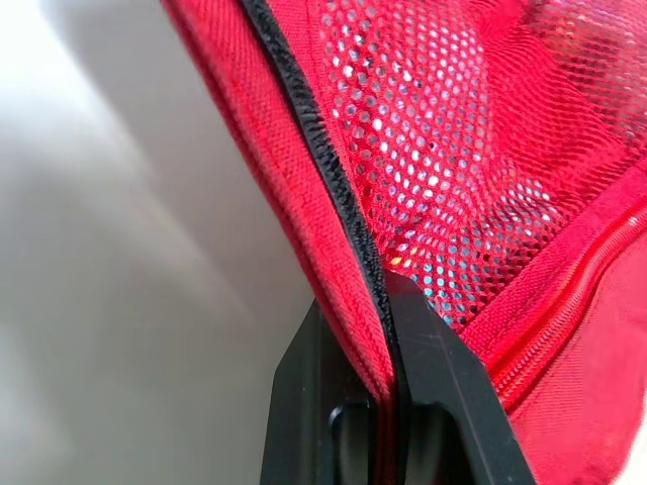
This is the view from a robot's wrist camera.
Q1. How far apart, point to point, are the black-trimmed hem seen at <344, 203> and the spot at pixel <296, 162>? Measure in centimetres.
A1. 1.0 centimetres

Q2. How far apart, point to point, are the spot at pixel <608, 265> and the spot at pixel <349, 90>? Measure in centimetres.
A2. 9.7 centimetres

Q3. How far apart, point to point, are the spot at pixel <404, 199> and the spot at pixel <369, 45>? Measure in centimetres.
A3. 3.7 centimetres

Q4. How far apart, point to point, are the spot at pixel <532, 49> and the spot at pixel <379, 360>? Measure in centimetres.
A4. 12.6 centimetres

